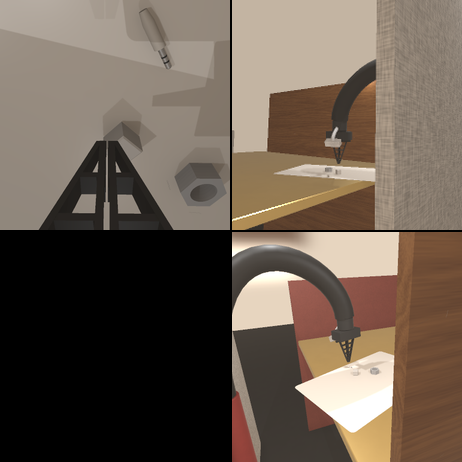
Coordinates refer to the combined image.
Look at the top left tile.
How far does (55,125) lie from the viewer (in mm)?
151

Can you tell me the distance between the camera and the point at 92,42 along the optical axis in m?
0.12

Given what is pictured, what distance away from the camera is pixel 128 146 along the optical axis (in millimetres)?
139

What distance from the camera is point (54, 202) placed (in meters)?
0.19

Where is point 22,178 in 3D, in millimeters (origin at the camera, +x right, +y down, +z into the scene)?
(-79, 54, 176)

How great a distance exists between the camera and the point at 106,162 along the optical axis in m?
0.17

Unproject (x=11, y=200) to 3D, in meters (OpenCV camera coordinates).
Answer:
(-0.095, 0.078, 0.189)

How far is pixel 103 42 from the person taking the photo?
0.403 ft

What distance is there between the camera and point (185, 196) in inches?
6.67

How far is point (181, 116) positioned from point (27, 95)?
0.11 meters

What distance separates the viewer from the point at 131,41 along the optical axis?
0.12 metres

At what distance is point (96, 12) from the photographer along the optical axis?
0.377 feet

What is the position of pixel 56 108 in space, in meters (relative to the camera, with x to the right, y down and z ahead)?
(-0.041, -0.004, 0.144)

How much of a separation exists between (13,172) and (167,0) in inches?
6.62

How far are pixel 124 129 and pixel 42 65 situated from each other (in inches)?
2.66
